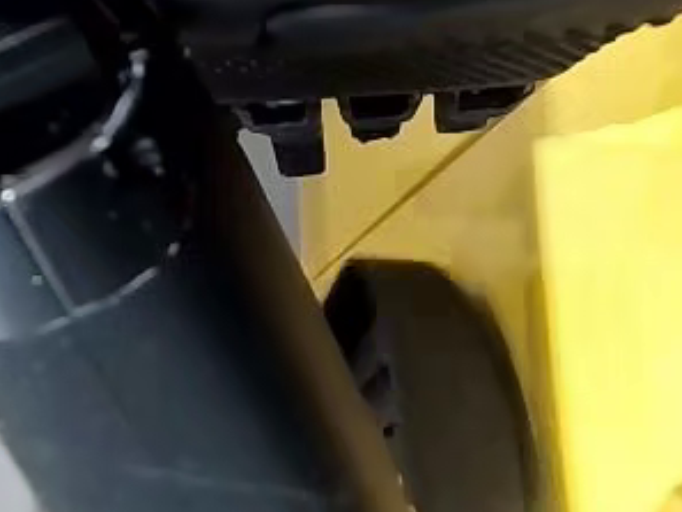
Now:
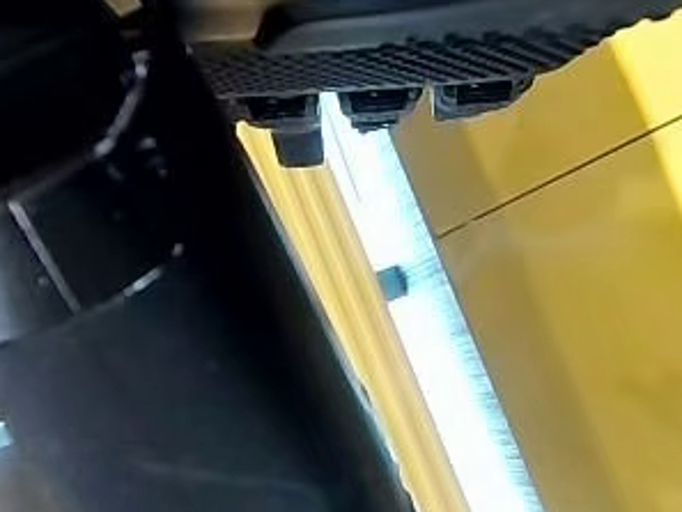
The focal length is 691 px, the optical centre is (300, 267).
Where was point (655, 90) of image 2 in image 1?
out of view
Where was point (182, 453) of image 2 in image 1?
on the gripper
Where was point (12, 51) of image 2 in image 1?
on the gripper
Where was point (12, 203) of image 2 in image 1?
on the gripper
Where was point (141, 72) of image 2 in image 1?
on the gripper
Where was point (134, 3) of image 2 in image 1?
on the gripper
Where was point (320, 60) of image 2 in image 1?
on the gripper
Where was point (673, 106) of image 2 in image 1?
out of view
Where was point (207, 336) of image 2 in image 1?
on the gripper
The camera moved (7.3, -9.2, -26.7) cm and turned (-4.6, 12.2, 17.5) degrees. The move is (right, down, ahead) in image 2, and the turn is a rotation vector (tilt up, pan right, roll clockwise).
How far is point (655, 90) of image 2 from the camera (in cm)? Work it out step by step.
In image 1: out of view, so can't triangulate
Depth ~ 58.0 cm
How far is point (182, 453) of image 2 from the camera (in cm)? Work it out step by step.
In image 1: it moves with the camera, so can't triangulate
Depth ~ 6.3 cm
